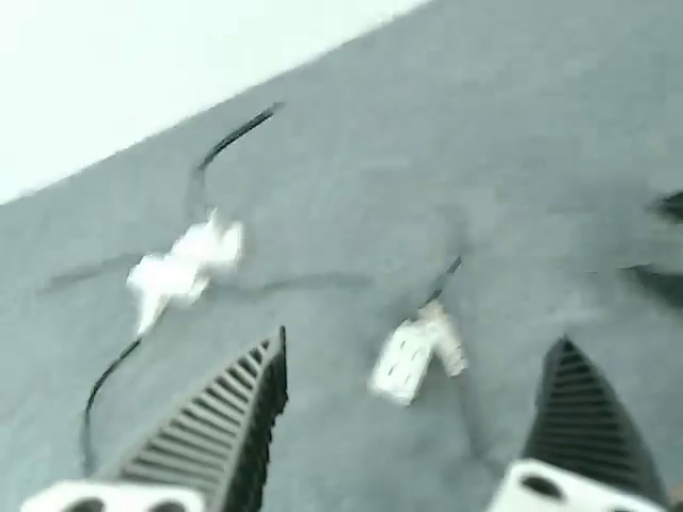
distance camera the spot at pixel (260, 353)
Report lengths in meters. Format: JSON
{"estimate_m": 0.112}
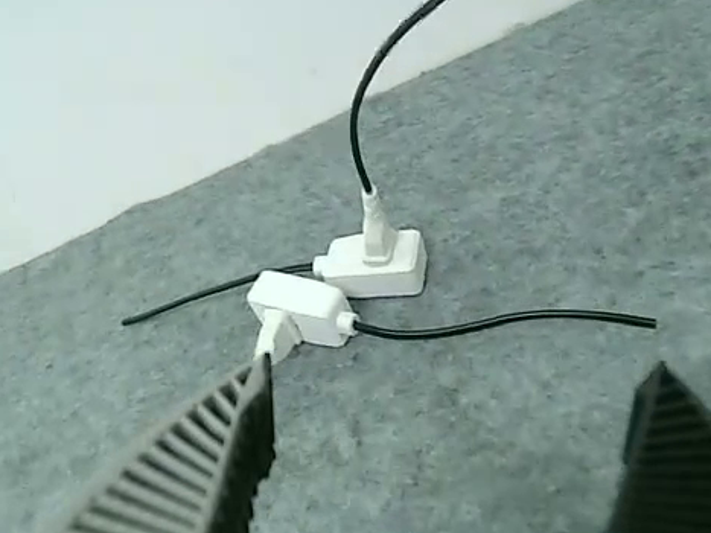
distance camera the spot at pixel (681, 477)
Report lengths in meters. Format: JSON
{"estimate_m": 0.091}
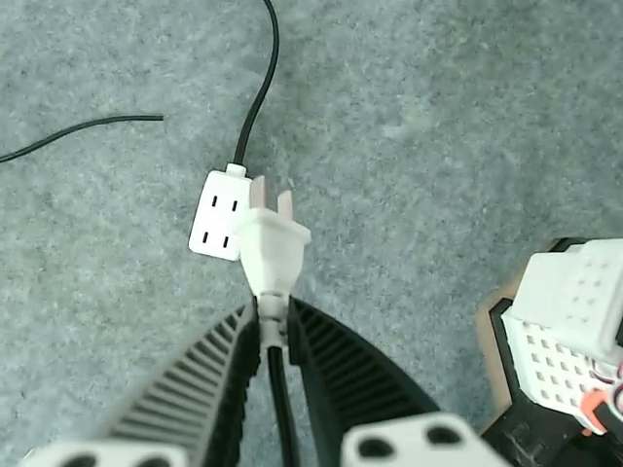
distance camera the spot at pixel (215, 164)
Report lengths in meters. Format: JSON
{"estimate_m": 0.275}
